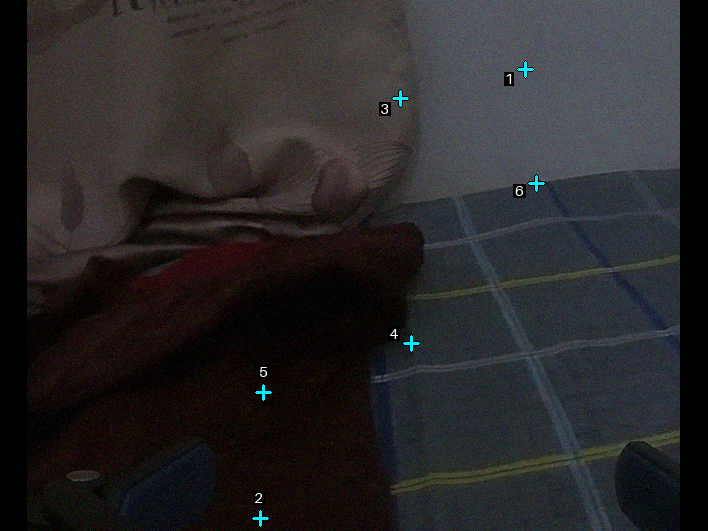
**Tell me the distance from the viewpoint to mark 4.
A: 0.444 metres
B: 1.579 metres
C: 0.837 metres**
A: 0.444 metres

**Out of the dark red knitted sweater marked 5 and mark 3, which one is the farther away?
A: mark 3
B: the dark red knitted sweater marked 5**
A: mark 3

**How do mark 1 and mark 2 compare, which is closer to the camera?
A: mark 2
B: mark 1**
A: mark 2

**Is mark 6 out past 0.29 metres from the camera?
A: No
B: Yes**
B: Yes

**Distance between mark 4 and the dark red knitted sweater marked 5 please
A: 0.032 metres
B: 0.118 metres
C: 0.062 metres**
B: 0.118 metres

